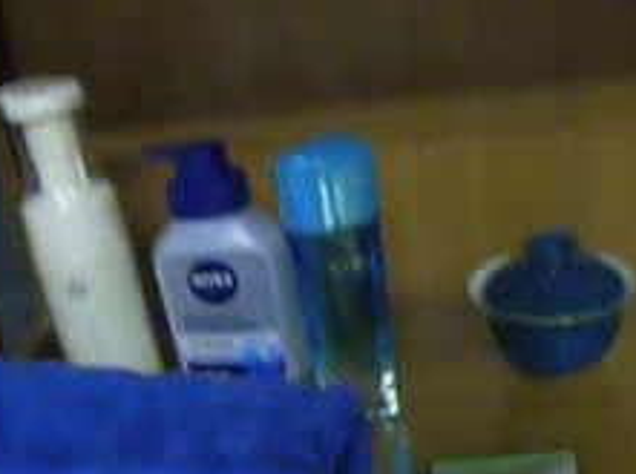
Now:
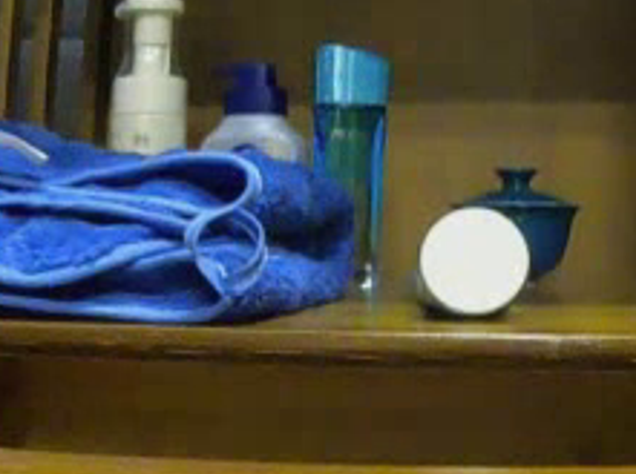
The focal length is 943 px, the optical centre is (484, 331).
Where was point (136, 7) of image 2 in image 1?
[27, 111]
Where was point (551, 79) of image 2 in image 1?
[574, 52]
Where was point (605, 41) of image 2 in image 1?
out of view
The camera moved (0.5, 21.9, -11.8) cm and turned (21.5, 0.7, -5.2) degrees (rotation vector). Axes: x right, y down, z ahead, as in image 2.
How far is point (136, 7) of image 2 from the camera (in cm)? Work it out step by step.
In image 1: (27, 111)
Lens distortion: too large to triangulate
Estimated depth ≈ 46.8 cm
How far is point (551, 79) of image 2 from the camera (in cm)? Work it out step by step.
In image 1: (574, 52)
Lens distortion: too large to triangulate
Estimated depth ≈ 61.0 cm
